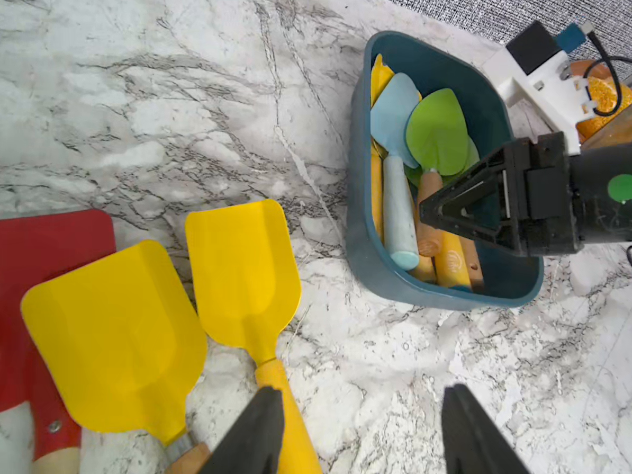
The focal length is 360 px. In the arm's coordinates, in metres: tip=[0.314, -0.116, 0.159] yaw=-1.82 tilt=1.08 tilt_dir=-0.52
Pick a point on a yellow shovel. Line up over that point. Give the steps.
Yellow shovel: at (242, 273)
Going straight down, the gripper lands at: (248, 417)
Offset right in the picture ≈ -0.018 m
Offset up in the picture ≈ 0.075 m
Picture right, in the arm's axes = (cos(yaw), sin(yaw)) = (cos(-1.82), sin(-1.82)) = (-0.247, -0.969)
Picture up, in the arm's axes = (-sin(yaw), cos(yaw)) = (0.969, -0.247)
Move = offset right · picture right + offset up · picture up = -0.018 · (-0.247, -0.969) + 0.075 · (0.969, -0.247) = (0.077, -0.001) m
Target = tip + move = (0.314, -0.116) + (0.077, -0.001) = (0.391, -0.117) m
Distance to move = √(0.077² + (-0.001)²) = 0.077 m
Lined up already (within 0.02 m)? 0.077 ≥ 0.02, so no
